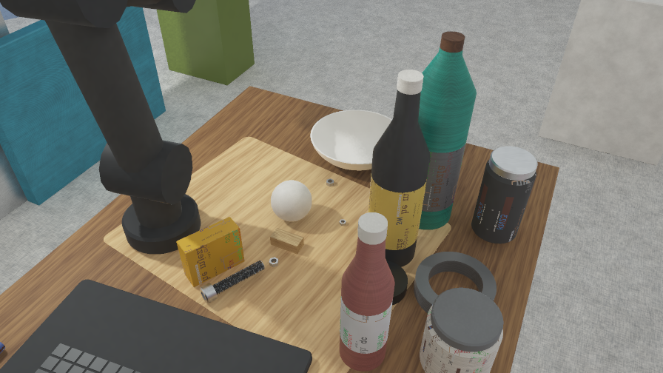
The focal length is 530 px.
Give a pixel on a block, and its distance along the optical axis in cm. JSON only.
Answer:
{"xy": [287, 240], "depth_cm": 81.0}

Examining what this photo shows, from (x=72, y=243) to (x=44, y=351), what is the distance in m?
0.20

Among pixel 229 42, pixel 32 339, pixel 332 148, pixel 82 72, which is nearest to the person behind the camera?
pixel 82 72

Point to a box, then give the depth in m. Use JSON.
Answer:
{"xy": [211, 251], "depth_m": 0.743}

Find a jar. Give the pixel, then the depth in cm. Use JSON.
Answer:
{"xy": [504, 194], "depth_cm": 76.4}

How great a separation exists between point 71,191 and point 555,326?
186.1 centimetres

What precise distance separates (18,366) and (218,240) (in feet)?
0.93

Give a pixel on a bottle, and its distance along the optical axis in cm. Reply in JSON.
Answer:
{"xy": [401, 171], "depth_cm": 67.3}

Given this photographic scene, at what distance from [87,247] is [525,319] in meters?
1.36

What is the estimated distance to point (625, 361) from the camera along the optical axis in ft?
5.16

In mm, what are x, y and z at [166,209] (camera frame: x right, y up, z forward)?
(-246, -35, 790)

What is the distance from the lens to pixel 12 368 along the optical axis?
65.0 centimetres

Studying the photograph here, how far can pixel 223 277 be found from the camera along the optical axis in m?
0.78

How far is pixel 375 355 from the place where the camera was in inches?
25.45

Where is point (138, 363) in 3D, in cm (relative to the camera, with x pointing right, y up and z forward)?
(-24.0, -21.9, 65.7)

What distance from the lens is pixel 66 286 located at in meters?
0.76

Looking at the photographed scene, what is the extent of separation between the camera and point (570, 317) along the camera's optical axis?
1.69 metres

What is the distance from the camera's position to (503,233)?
2.664 ft

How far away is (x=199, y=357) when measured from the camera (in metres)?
0.66

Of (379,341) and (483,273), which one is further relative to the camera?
(483,273)

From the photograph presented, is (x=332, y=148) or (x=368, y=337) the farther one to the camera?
(x=332, y=148)
